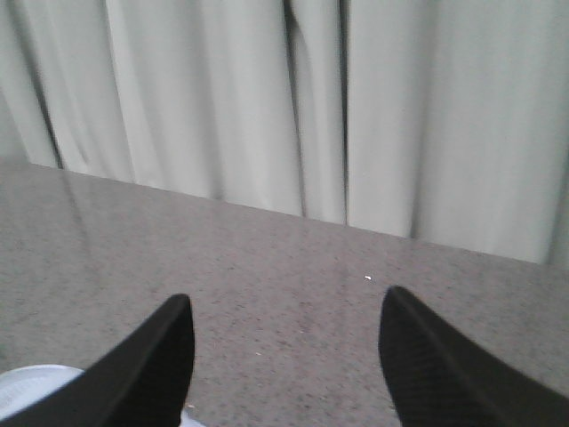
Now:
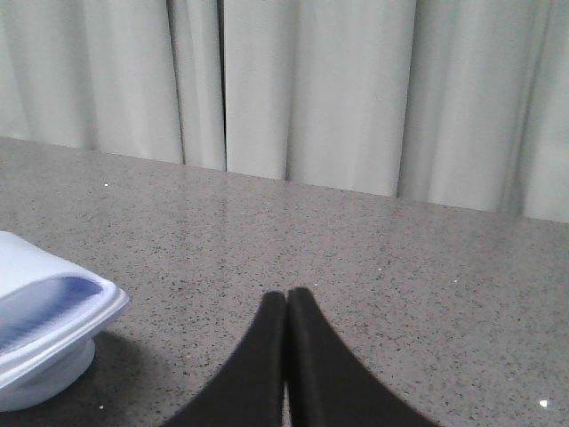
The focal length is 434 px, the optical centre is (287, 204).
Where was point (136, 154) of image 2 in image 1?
[258, 204]
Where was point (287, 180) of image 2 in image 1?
[414, 237]
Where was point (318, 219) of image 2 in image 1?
[453, 301]
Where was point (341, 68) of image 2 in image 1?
[479, 121]
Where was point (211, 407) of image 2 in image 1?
on the gripper
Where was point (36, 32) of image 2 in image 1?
[165, 96]
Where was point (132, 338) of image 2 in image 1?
out of view
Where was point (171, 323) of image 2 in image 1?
out of view
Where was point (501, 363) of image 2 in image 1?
out of view
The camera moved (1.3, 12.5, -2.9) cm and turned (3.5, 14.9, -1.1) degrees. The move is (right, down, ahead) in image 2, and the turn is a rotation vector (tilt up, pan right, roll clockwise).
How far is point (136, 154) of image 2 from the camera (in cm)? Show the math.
Same point in image 1: (258, 204)
Lens distortion: small
Without the rotation = (258, 204) rotated by (-3.5, -14.9, 1.1) degrees = (139, 230)
Disparity in y = 230 - 154 = 76 px
Pixels from centre = 230 - 204 = 26 px
Depth = (focal length · move down - pixels from centre · move ahead) / disparity = (434 · 12.5 - 26 · (-2.9)) / 76 = (5425 - (-75.4)) / 76 = 5500.4 / 76 = 72.4 cm
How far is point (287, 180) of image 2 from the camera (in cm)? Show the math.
Same point in image 1: (414, 237)
Lens distortion: small
Without the rotation = (414, 237) rotated by (-3.5, -14.9, 1.1) degrees = (297, 263)
Disparity in y = 263 - 180 = 83 px
Pixels from centre = 263 - 204 = 59 px
Depth = (focal length · move down - pixels from centre · move ahead) / disparity = (434 · 12.5 - 59 · (-2.9)) / 83 = (5425 - (-171.1)) / 83 = 5596.1 / 83 = 67.4 cm
